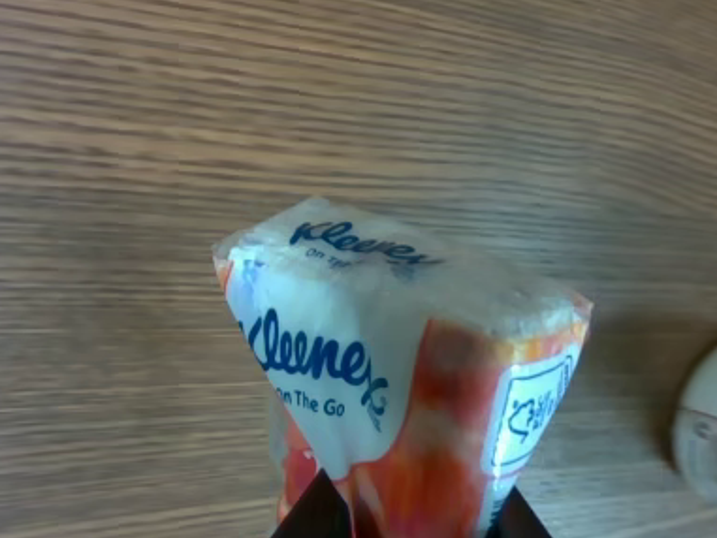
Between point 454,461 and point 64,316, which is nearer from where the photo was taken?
point 454,461

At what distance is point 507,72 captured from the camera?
0.18 metres

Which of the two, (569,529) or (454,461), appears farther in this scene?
(569,529)

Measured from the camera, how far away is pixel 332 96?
16.1cm

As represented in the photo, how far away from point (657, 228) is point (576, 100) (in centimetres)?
5.7

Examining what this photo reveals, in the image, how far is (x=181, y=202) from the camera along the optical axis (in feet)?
0.50

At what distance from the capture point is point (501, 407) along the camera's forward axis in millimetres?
69

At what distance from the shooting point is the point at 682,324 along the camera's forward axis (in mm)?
216

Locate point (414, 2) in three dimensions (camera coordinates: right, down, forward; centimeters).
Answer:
(1.6, -7.3, 16.5)

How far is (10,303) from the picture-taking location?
0.470 ft

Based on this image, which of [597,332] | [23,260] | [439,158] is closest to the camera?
[23,260]

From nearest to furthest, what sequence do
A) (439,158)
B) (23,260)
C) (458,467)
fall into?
1. (458,467)
2. (23,260)
3. (439,158)

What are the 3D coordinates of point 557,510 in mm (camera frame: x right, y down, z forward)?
(70, 85, 208)

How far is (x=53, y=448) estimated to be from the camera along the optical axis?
0.495 feet

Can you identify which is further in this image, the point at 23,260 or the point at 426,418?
the point at 23,260

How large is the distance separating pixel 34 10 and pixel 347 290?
0.11 meters

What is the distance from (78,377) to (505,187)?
0.413 ft

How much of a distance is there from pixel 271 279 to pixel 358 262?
0.01m

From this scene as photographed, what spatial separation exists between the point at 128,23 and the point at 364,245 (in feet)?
0.30

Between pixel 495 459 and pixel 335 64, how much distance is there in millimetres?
120

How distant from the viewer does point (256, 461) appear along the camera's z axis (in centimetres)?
16.9

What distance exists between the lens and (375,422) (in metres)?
0.08

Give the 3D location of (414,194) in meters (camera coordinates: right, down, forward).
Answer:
(0.017, -0.021, 0.173)
